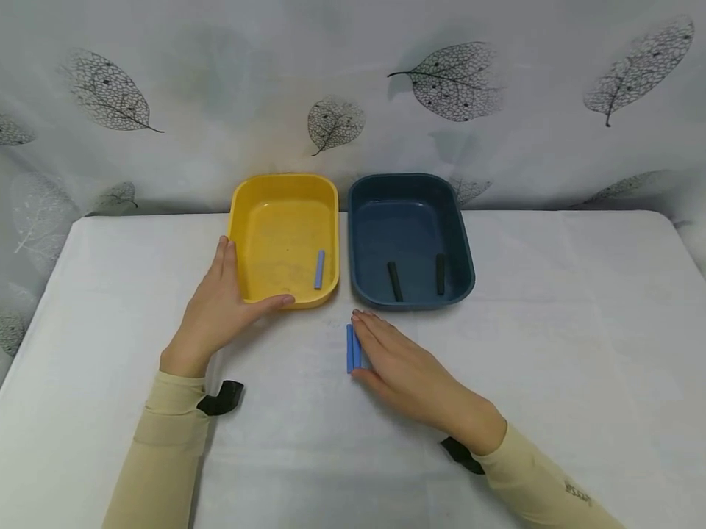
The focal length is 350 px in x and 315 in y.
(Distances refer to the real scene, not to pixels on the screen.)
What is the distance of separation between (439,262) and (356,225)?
0.478 feet

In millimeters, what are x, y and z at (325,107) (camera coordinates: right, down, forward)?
(-34, -213, 423)

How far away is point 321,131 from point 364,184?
156mm

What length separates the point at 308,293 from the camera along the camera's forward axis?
0.520m

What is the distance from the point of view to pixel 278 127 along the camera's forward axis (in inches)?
18.03

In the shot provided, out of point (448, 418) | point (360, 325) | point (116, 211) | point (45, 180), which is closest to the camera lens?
point (448, 418)

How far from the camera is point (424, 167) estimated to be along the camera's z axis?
1.788 ft

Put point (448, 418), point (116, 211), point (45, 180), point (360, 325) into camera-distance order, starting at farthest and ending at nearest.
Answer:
point (116, 211), point (45, 180), point (360, 325), point (448, 418)

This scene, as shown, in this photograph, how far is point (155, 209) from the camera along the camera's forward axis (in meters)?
0.649

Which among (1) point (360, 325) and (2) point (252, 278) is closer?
(1) point (360, 325)

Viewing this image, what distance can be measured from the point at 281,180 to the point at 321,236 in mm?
121

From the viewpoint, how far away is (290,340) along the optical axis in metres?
0.491

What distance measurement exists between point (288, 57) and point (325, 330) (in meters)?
0.377

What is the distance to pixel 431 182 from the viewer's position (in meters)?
0.610

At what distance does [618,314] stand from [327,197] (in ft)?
1.501

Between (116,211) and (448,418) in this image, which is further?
(116,211)

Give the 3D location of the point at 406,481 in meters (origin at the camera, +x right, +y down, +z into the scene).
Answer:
(0.063, 0.286, 0.419)

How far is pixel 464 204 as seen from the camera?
0.613m

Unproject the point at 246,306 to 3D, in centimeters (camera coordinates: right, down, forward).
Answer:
(-13.0, 5.7, 41.5)

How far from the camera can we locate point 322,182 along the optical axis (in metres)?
0.558

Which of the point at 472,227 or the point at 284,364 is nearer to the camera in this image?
the point at 284,364

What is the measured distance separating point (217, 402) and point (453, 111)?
1.588ft

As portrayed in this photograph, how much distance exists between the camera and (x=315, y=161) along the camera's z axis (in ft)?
1.764
